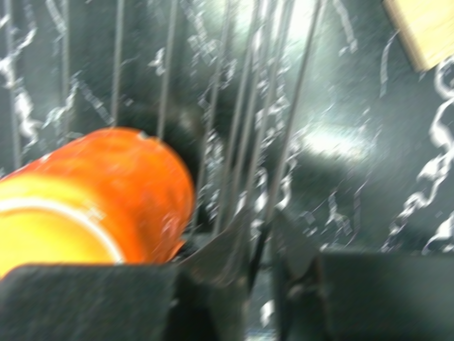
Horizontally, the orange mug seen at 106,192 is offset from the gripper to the left.
